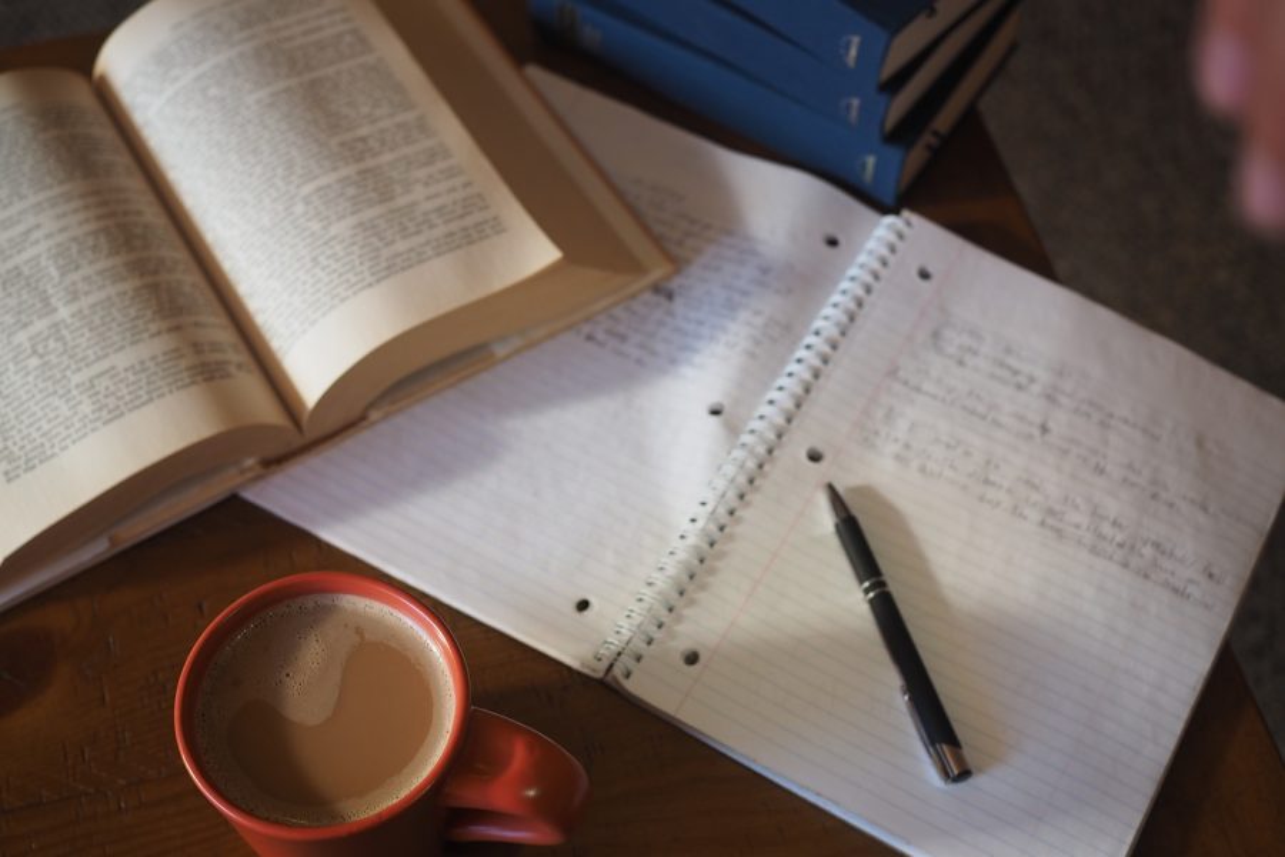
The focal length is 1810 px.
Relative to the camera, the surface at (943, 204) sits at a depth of 35.5 in.
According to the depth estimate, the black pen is 29.3 in from the camera.
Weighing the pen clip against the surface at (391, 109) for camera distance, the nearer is the pen clip.
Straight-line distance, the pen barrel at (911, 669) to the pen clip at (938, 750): 1.4 in.
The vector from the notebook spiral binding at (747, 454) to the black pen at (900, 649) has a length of 4.4 in.
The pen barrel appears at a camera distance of 29.1 in.
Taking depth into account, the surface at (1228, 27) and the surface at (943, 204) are 16.1 in apart.
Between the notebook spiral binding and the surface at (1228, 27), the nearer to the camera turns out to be the surface at (1228, 27).
